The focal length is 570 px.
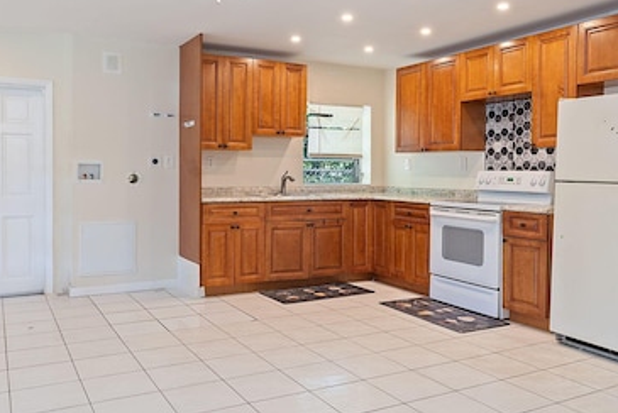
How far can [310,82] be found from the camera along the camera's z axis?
6394 mm

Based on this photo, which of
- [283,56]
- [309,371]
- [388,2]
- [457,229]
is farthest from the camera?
[283,56]

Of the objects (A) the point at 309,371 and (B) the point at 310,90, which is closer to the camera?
(A) the point at 309,371

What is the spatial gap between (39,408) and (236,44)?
389cm

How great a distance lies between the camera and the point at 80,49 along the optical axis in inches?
206

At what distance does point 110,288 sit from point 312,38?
3091mm

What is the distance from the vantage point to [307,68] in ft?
20.0

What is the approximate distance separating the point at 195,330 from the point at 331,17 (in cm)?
271

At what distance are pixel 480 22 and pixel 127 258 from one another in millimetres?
3902

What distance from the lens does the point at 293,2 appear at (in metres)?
4.20

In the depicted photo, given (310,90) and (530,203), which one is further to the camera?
(310,90)

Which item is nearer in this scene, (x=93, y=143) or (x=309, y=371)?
(x=309, y=371)

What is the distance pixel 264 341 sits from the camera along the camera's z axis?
3986mm

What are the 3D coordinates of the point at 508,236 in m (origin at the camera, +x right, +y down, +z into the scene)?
(1.59, 0.23, 4.56)

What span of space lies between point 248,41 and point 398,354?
131 inches

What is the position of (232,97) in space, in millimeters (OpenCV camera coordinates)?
(-755, -1079, 5539)

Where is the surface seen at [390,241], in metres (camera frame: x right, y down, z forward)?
(0.83, 0.35, 5.88)

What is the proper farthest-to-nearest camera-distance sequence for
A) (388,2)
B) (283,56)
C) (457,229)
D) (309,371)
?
1. (283,56)
2. (457,229)
3. (388,2)
4. (309,371)

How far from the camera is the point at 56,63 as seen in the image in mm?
5212

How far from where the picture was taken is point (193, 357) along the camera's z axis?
3.60 meters

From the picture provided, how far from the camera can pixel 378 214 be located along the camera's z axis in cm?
605

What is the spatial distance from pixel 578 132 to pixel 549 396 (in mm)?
1752

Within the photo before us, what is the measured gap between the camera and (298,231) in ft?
18.7
